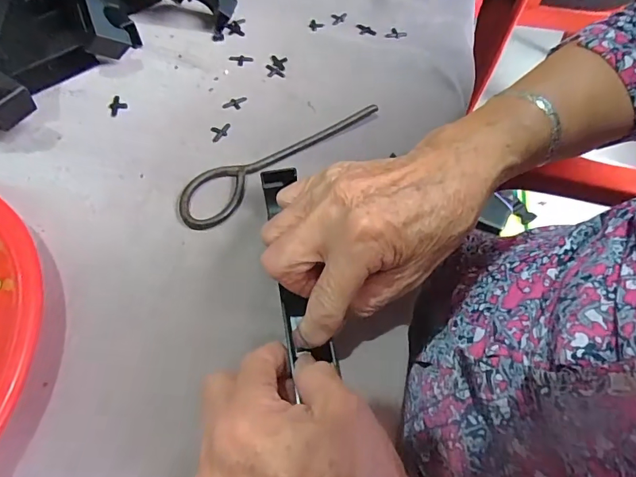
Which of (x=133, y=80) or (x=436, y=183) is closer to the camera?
(x=436, y=183)

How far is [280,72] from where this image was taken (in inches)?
15.06

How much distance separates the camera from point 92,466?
22.5cm

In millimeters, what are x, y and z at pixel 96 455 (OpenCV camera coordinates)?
(-115, 113, 227)

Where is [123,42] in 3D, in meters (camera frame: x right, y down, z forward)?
(-0.162, -0.163, 0.358)

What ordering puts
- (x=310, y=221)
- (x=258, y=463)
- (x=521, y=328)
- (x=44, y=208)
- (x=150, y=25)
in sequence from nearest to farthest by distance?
1. (x=258, y=463)
2. (x=310, y=221)
3. (x=521, y=328)
4. (x=44, y=208)
5. (x=150, y=25)

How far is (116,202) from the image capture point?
30.7cm

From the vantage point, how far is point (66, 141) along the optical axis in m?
0.333

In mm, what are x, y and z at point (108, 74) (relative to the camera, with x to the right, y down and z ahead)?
(-181, -141, 371)

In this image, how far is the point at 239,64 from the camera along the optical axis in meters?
0.388

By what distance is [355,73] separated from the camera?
380 mm

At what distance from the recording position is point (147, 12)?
1.363 ft

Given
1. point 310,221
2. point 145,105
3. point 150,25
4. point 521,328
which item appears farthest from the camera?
point 150,25

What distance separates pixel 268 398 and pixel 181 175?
0.638 feet

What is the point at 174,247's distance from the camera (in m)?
0.290

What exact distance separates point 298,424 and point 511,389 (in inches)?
4.93

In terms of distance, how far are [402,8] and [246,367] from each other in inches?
15.45

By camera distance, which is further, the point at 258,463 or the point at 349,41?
the point at 349,41

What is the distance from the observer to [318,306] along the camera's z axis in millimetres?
216

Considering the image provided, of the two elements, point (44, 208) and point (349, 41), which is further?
point (349, 41)

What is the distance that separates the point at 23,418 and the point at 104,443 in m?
0.048

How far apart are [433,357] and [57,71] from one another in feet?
1.232

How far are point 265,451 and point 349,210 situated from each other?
0.358 ft
